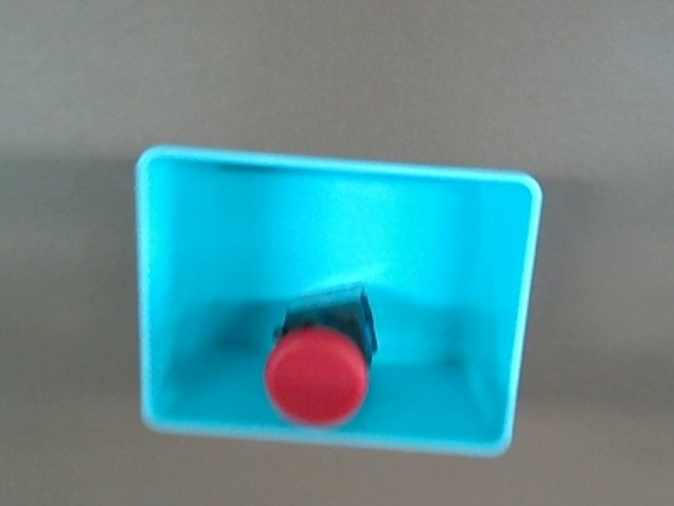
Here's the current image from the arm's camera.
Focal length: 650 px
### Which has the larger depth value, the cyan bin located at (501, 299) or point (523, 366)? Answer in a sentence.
Comparing how far the cyan bin located at (501, 299) and point (523, 366) are from the camera, the farther is point (523, 366).

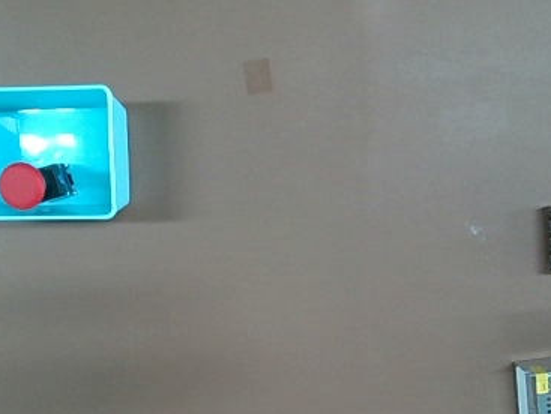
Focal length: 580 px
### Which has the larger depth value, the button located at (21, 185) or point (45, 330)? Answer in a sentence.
Comparing how far the button located at (21, 185) and point (45, 330) are from the camera, the farther is point (45, 330).

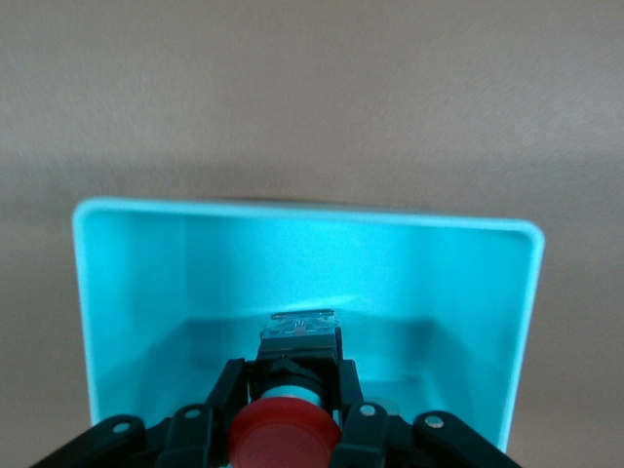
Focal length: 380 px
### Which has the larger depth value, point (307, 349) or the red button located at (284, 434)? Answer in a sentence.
Comparing how far point (307, 349) and the red button located at (284, 434) are from the camera, the farther is point (307, 349).

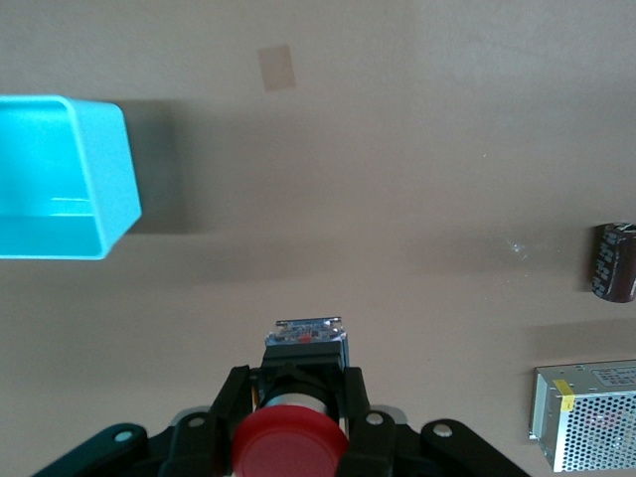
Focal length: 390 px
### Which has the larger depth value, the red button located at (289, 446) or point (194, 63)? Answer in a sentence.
Comparing how far the red button located at (289, 446) and point (194, 63) are from the camera, the farther is point (194, 63).

